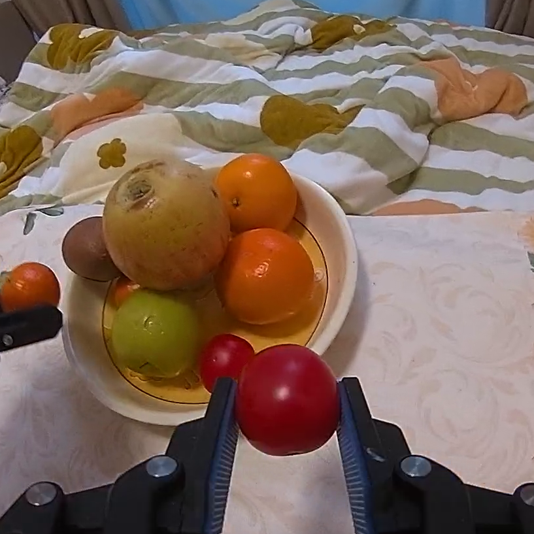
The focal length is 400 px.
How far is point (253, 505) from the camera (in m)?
0.195
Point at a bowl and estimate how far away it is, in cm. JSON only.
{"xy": [335, 261], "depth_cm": 25.2}
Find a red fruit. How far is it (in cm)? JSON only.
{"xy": [287, 408], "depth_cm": 10.2}
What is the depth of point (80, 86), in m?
0.833
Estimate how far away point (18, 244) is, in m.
0.358
